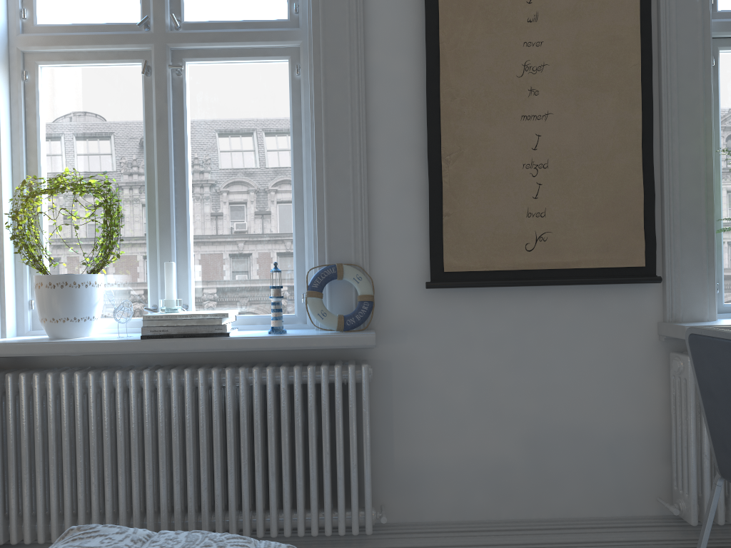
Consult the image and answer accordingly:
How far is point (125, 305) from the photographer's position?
2267mm

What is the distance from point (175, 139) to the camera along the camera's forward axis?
7.35 ft

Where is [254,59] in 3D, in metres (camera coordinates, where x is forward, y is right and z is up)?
(2.24, -0.39, 0.80)

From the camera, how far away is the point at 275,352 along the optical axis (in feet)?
7.06

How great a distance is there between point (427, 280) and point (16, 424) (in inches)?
55.8

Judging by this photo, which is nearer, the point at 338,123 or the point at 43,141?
the point at 338,123

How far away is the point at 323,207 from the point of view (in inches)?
83.9

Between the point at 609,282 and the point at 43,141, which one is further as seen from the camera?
the point at 43,141

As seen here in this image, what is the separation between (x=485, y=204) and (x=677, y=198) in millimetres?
652

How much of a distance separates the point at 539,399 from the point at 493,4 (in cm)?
133

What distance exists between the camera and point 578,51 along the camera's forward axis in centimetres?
211

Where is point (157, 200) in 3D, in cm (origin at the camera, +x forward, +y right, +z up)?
(222, -73, 30)

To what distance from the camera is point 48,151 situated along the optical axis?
226 cm

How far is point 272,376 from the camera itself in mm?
2007

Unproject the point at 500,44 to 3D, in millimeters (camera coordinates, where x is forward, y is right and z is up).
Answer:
(2103, 449, 801)

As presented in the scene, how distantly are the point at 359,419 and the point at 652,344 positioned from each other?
1030 millimetres

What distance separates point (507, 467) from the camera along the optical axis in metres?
2.16

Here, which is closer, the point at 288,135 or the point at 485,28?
the point at 485,28

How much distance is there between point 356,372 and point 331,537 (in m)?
0.58

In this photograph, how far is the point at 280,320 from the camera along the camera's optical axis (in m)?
2.05

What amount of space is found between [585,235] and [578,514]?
95cm
